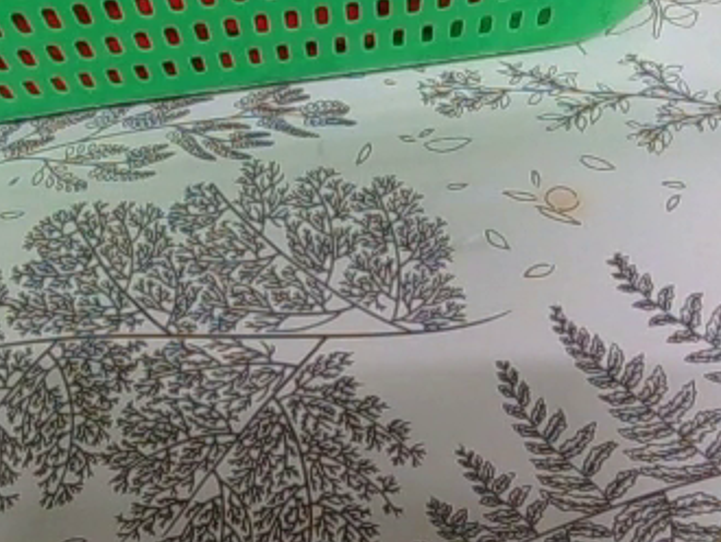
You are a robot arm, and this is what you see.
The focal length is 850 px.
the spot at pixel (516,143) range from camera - 21.6 cm
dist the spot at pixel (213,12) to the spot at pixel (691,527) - 14.7 cm
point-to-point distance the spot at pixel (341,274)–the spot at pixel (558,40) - 9.0 cm
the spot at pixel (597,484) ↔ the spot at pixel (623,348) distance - 3.0 cm
